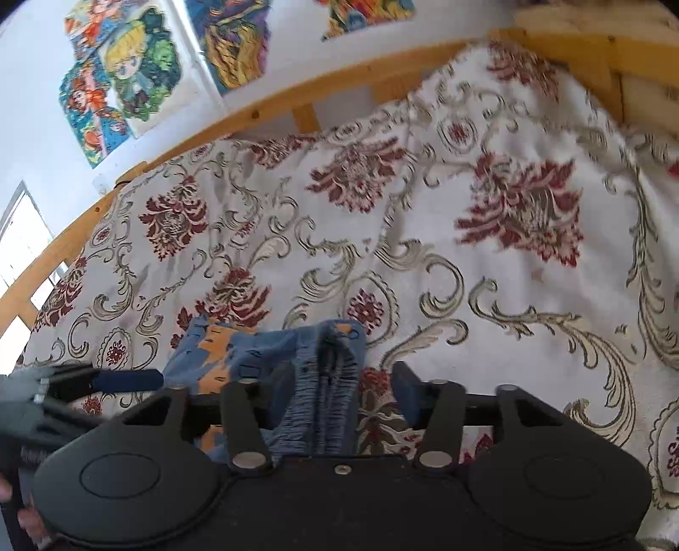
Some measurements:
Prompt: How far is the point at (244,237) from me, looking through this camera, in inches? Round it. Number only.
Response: 19

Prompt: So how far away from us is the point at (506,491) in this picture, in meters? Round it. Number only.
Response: 0.04

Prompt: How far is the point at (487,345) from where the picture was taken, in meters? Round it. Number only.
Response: 0.21

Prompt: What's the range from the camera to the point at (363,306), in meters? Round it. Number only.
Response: 0.30

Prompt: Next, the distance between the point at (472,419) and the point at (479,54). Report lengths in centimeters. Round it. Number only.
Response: 62

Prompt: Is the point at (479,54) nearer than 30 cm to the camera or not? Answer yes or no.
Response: no

